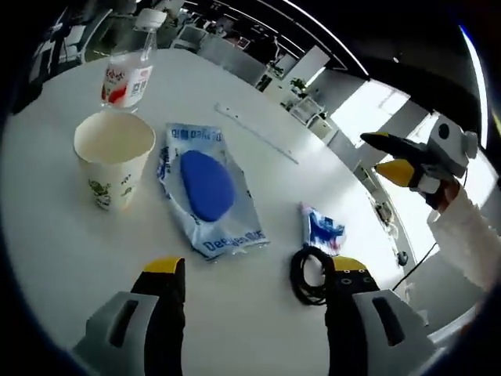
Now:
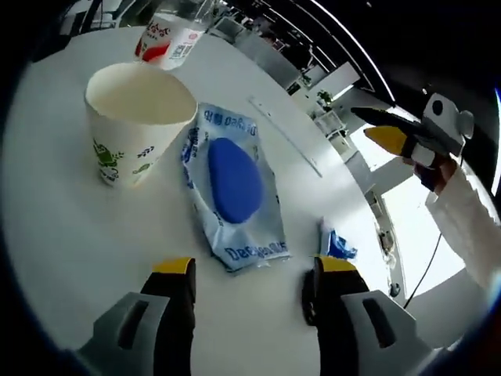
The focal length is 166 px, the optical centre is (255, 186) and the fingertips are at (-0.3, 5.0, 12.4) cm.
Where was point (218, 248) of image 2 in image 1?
[197, 243]
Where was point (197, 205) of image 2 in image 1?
[176, 212]
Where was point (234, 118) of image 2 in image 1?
[198, 130]
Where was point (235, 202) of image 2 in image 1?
[209, 204]
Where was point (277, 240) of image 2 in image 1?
[253, 229]
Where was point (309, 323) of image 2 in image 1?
[302, 303]
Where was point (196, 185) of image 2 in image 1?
[173, 195]
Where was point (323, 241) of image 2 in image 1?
[305, 224]
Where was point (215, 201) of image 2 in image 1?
[191, 206]
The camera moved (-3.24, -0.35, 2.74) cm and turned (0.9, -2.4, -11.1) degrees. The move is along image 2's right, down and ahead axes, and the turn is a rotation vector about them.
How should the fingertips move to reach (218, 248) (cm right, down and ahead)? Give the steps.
In image 1: (197, 243)
Lens distortion: too large to triangulate
Estimated depth: about 13.3 cm
Right of the camera: about -3.2 cm
Down from the camera: about 5.4 cm
Offset = (right, down, depth) - fingertips = (-3.2, 5.4, 13.3) - (-0.3, 5.0, 12.4) = (-2.9, 0.4, 0.9) cm
Between the fingers? maybe
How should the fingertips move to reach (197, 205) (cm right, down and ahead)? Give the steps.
In image 1: (176, 212)
Lens distortion: too large to triangulate
Estimated depth: about 14.5 cm
Right of the camera: about -5.3 cm
Down from the camera: about 1.8 cm
Offset = (right, down, depth) - fingertips = (-5.3, 1.8, 14.5) - (-0.3, 5.0, 12.4) = (-5.0, -3.2, 2.1) cm
Between the fingers? no
